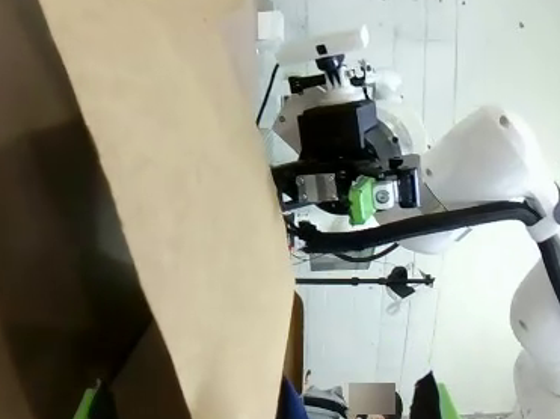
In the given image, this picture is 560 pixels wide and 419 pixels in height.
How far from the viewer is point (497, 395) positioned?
371.2 cm

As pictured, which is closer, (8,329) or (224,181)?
(8,329)

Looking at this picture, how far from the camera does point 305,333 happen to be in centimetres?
363.9

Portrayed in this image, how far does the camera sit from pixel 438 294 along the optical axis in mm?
3452

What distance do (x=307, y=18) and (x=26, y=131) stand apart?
2.955 m

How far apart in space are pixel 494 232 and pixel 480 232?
3.62 inches

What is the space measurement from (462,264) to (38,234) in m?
3.427

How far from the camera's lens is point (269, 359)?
22.8 centimetres

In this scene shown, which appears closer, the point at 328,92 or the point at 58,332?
the point at 58,332

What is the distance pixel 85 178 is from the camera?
235mm

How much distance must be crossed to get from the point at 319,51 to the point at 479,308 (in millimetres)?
3400

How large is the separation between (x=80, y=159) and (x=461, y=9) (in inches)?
120.24

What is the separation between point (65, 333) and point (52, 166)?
0.071m

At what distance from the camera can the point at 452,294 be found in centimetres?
344.4

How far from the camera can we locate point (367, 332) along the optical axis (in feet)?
11.790

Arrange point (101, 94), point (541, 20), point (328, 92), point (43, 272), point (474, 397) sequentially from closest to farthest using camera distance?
point (101, 94) < point (43, 272) < point (328, 92) < point (541, 20) < point (474, 397)

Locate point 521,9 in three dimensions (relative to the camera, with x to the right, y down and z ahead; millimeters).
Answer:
(1405, -1150, 2810)

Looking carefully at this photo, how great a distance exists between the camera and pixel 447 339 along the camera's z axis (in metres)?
3.573

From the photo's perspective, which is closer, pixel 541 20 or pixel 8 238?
pixel 8 238

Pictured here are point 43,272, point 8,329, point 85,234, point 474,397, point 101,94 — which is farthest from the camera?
point 474,397

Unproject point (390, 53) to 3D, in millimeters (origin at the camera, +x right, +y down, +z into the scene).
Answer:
(629, -879, 2969)

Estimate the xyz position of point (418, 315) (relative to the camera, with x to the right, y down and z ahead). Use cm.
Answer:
(93.0, 69.7, 351.7)

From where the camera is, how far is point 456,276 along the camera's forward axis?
3.397 m
